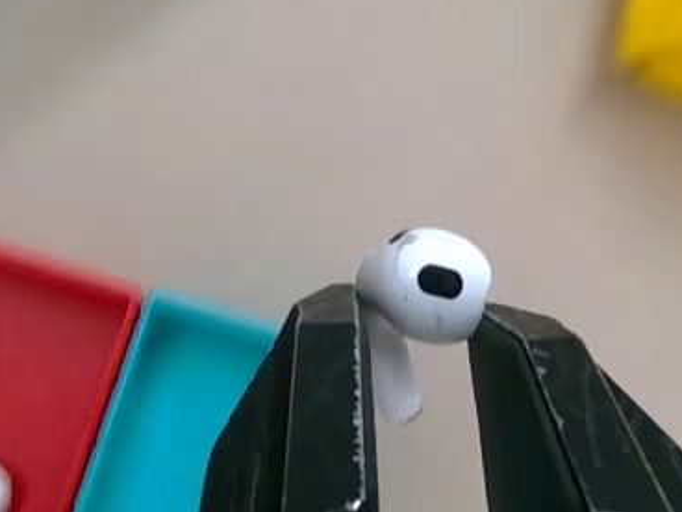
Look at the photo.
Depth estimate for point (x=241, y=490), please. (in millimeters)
62
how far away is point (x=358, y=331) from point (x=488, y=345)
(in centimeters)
1.8
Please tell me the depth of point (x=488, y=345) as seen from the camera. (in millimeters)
91
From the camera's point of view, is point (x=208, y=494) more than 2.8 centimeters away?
yes
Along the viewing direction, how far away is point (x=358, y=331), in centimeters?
8.3
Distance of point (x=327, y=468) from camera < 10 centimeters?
yes
